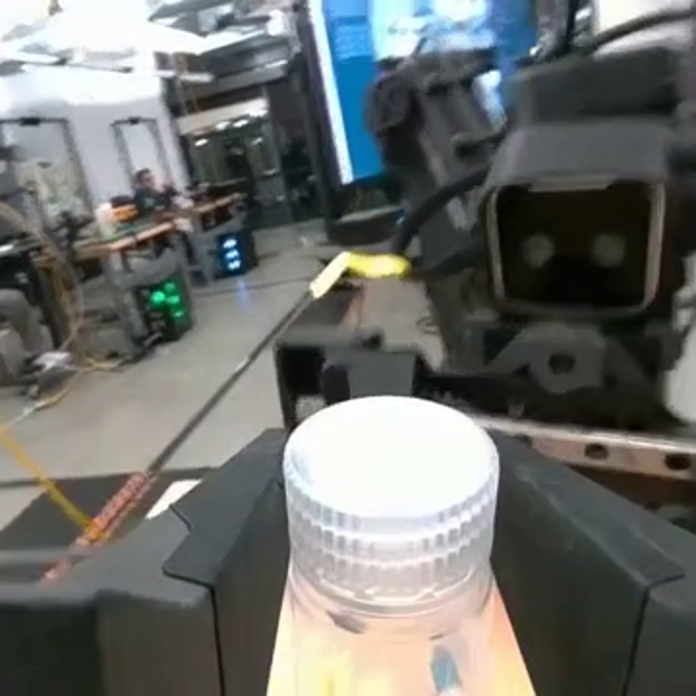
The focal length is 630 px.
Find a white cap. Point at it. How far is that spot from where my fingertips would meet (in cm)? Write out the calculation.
Where the fingertips would meet: at (381, 463), depth ~ 11.0 cm
White cap: at (389, 455), depth ~ 9.5 cm
Ahead = object depth - fingertip depth = 9.5 - 11.0 = -1.5 cm
Right of the fingertips ~ 0.0 cm
Down from the fingertips ~ -0.4 cm
Total distance = sqrt(ahead**2 + right**2 + down**2) = sqrt((-1.5)**2 + 0.0**2 + (-0.4)**2) = 1.6 cm
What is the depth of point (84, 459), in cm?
307.1
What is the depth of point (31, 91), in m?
5.408
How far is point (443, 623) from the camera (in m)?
0.093
